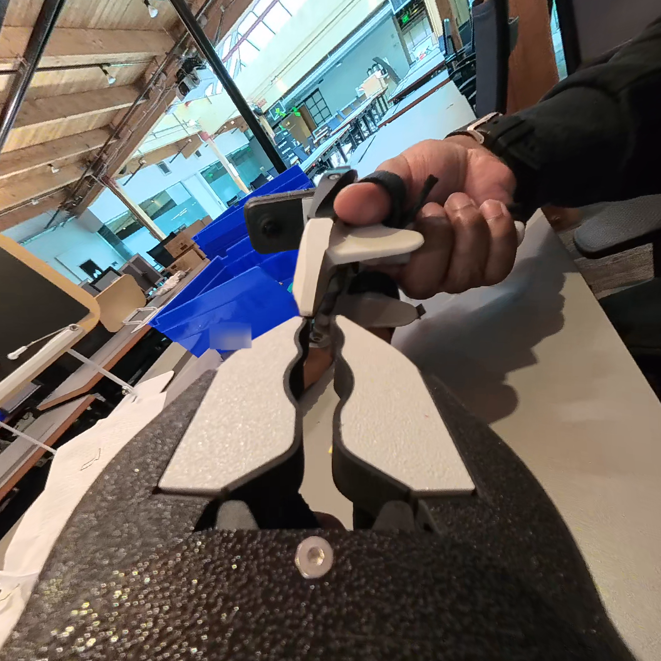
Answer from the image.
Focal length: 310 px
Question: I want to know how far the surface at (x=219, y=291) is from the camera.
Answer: 38.0cm.

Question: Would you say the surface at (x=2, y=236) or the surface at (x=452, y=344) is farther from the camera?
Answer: The surface at (x=2, y=236).

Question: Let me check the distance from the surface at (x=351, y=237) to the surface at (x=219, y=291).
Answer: 26.5cm.

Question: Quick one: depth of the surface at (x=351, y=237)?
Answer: 16.0cm.

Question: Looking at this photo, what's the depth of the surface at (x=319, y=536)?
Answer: 5.0cm.

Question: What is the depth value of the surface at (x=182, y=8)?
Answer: 121.8cm.

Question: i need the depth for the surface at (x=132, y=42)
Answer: 429.2cm.

